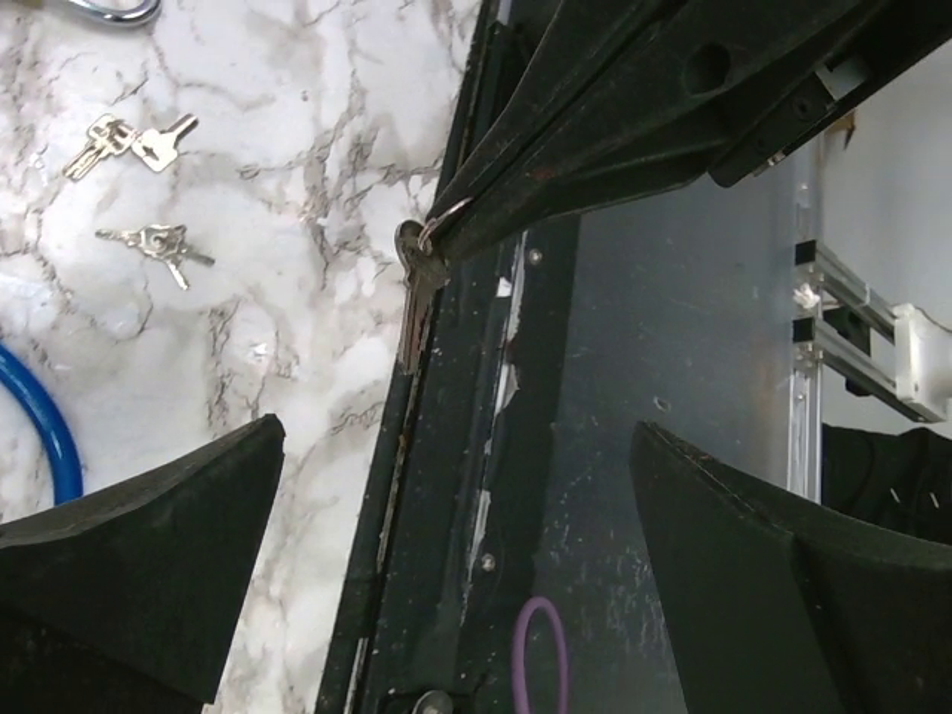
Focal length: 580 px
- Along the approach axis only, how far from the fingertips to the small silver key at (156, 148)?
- The fingertips would draw level with the small silver key at (156, 148) after a forward move of 0.214 metres.
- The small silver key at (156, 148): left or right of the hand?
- To grasp the small silver key at (156, 148), the jaws have to slide left.
